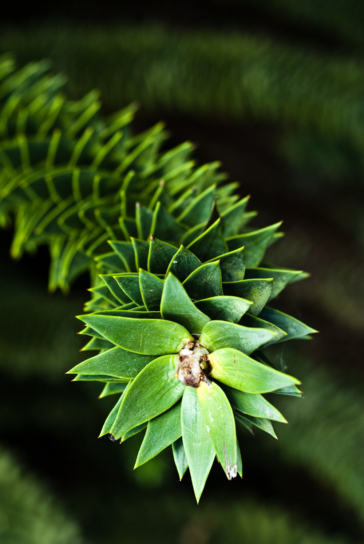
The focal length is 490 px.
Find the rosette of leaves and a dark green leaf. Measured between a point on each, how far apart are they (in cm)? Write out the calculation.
Rosette of leaves: pixel (189, 335), depth ~ 14.7 cm
Dark green leaf: pixel (141, 333), depth ~ 14.3 cm
Gap across the image ~ 1.4 cm
Depth gap = 14.7 - 14.3 = 0.4 cm
Distance = sqrt(gap across the image**2 + depth gap**2) = sqrt(1.4**2 + 0.4**2) = 1.5 cm
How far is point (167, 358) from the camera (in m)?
0.15
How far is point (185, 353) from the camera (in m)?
0.14
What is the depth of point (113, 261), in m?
0.20
